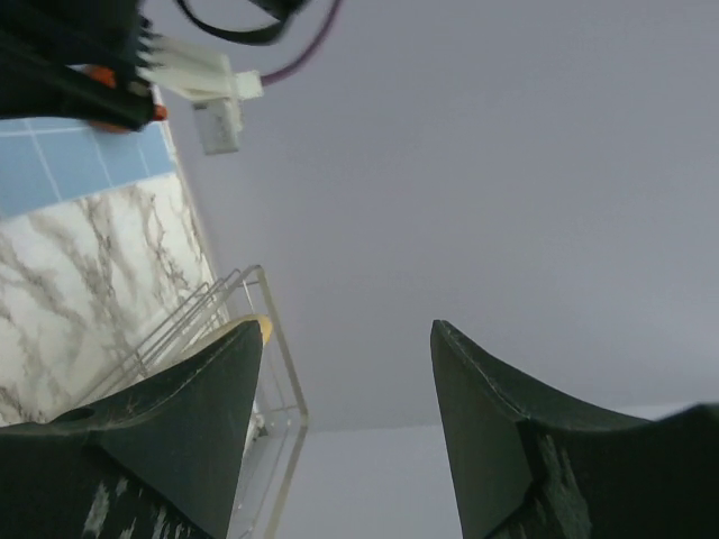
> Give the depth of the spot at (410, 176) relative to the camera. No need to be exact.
655 mm
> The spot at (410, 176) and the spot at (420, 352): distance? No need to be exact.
298 mm
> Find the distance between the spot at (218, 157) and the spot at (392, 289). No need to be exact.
347 mm
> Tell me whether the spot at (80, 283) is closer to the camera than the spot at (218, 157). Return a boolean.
true
